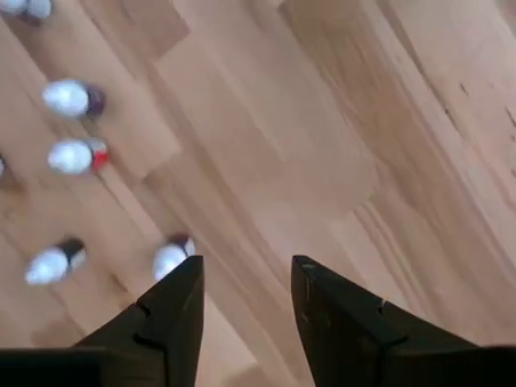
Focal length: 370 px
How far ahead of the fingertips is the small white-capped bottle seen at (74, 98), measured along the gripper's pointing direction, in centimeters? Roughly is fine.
~10 cm
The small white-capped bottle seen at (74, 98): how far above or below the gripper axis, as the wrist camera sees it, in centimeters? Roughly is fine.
4 cm up
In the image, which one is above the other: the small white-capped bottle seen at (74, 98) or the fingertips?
the small white-capped bottle seen at (74, 98)
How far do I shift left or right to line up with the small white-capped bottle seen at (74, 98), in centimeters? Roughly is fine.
8 cm to the left
